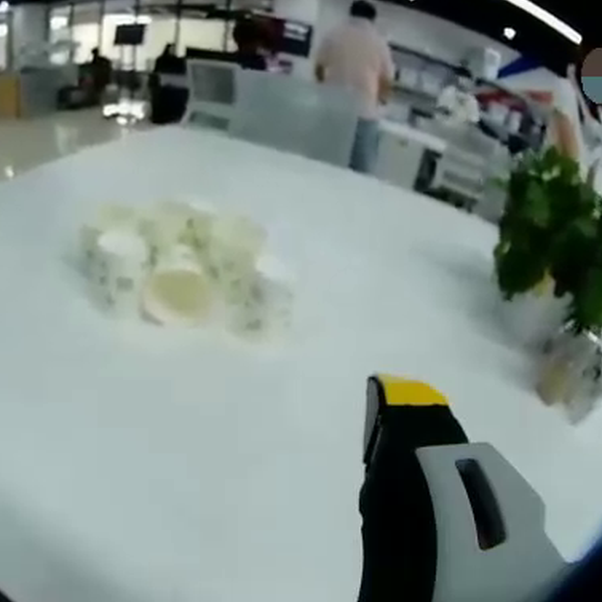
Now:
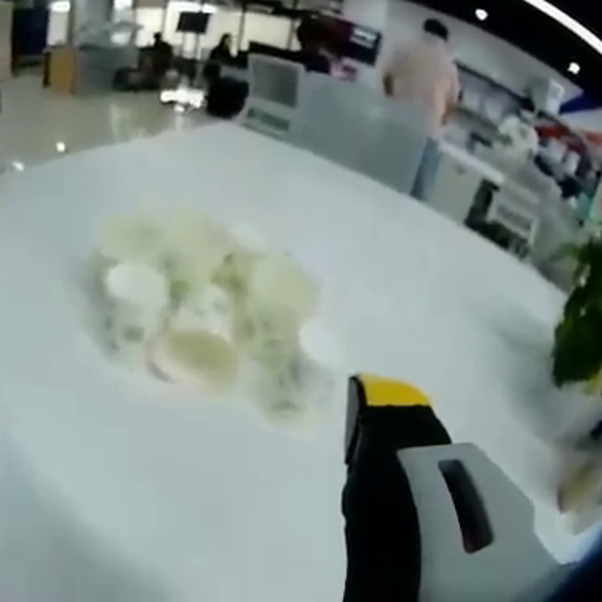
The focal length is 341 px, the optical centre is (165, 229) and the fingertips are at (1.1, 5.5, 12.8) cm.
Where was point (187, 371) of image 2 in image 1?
[171, 311]
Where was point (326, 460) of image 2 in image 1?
[299, 365]
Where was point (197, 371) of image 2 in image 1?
[179, 310]
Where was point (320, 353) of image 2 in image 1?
[274, 272]
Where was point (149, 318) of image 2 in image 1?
[136, 270]
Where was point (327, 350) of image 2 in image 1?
[279, 271]
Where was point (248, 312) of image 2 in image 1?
[211, 261]
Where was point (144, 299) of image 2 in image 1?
[131, 252]
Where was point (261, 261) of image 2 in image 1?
[218, 220]
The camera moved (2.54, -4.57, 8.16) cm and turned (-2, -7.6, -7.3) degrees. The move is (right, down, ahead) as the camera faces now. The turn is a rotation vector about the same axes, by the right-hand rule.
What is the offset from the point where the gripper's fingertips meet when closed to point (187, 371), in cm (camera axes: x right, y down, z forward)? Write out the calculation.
In image 1: (171, 311)
Lens distortion: too large to triangulate
Estimated depth ~ 29.0 cm
Right of the camera ~ 2.0 cm
Down from the camera ~ 12.9 cm
Offset = (right, down, depth) - fingertips = (2.0, 12.9, 29.0) - (1.1, 5.5, 12.8) = (0.9, 7.4, 16.2) cm
If I closed now, would that point be between the fingertips? no
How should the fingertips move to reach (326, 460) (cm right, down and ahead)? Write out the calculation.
In image 1: (299, 365)
Lens distortion: too large to triangulate
Estimated depth ~ 22.2 cm
Right of the camera ~ 14.0 cm
Down from the camera ~ 20.3 cm
Offset = (right, down, depth) - fingertips = (14.0, 20.3, 22.2) - (1.1, 5.5, 12.8) = (12.9, 14.8, 9.4) cm
If I closed now, would that point be between the fingertips? no
